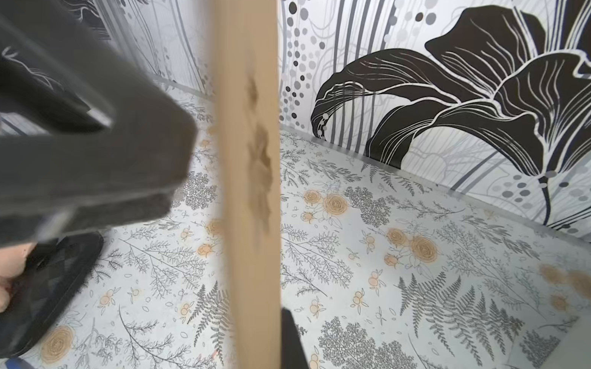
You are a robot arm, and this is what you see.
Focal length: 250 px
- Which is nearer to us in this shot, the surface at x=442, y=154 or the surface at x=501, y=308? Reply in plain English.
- That would be the surface at x=501, y=308.
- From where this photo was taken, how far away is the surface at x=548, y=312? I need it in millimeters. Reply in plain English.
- 371 mm, roughly.
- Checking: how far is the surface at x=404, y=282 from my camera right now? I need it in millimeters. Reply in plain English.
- Maybe 381 mm.
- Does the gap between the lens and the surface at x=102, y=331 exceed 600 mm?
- no
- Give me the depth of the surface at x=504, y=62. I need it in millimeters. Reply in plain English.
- Looks like 342 mm.
